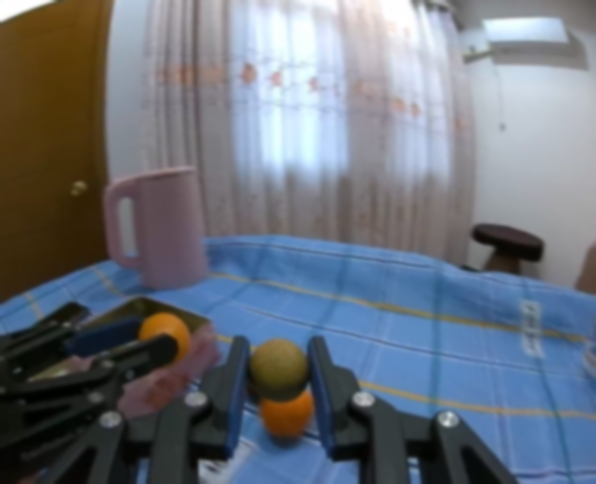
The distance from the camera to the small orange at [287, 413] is 181 millimeters.
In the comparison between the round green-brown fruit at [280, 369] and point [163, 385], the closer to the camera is the round green-brown fruit at [280, 369].
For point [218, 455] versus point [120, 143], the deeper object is point [120, 143].
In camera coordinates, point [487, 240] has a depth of 1653 millimeters.
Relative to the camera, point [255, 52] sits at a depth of 1029 millimeters.
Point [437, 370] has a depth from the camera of 260 millimeters.
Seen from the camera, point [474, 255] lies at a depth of 2156 millimeters.
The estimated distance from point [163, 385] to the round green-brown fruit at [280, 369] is 184 millimeters.
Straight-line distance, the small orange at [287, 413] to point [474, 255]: 2522 millimeters.
